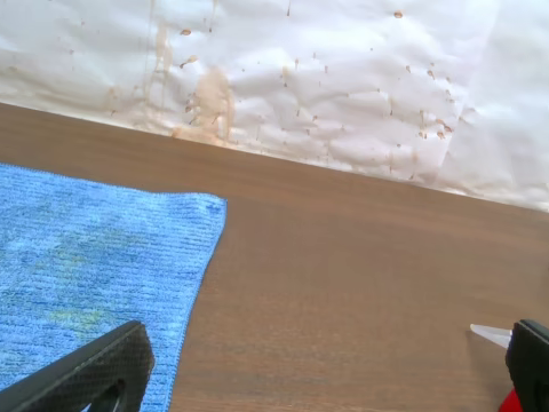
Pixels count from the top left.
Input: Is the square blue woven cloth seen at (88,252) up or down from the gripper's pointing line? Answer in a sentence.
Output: For pointing at the square blue woven cloth seen at (88,252), the required vertical shift in the tool frame is down.
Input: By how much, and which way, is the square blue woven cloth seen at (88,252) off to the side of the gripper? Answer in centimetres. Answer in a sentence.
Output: Seen from the wrist camera, the square blue woven cloth seen at (88,252) is offset from the fingertips by 22.6 centimetres to the left.
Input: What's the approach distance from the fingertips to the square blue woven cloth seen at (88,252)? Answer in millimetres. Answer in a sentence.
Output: Moving straight along its axis, the tool tip reaches the level of the square blue woven cloth seen at (88,252) after 199 millimetres.
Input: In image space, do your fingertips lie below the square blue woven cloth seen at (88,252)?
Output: Yes.
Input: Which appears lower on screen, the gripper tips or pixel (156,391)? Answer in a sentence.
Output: In the shot, pixel (156,391) appears lower than the gripper tips.
